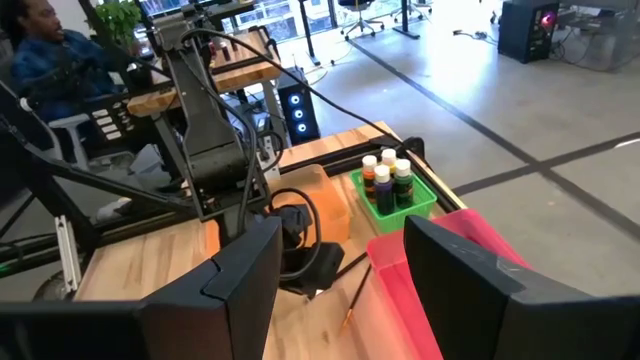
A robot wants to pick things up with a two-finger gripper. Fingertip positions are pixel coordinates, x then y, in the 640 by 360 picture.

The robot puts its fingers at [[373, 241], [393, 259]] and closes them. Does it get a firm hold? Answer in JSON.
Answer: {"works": true}

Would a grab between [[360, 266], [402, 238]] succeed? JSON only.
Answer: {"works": true}

